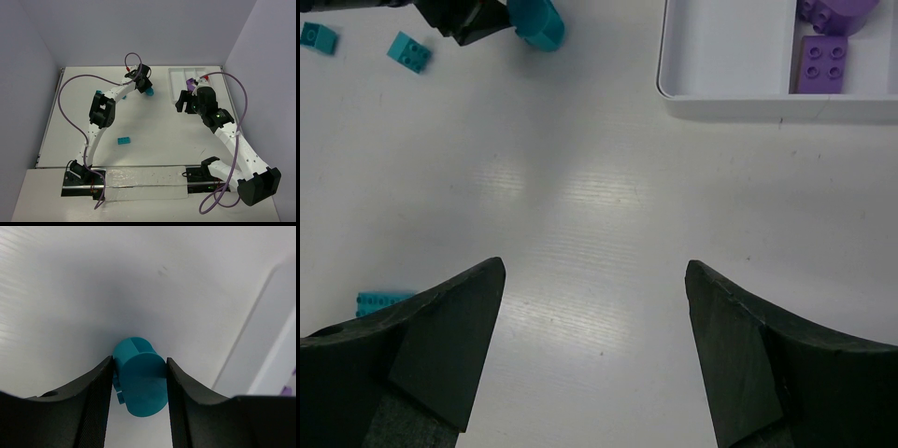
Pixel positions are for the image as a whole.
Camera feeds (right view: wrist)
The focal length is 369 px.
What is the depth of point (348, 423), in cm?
6.5
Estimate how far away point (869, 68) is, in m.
0.301
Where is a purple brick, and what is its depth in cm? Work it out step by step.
Position in the image: (822, 63)
Edges: (799, 62), (844, 68)
Span in pixels = sqrt((844 - 799)^2 + (68 - 62)^2) = 45 px
Actual span: about 3.4 cm
Distance = focal length * actual span / span in pixels = 369 * 3.4 / 45 = 27.9 cm
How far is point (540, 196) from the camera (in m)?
0.381
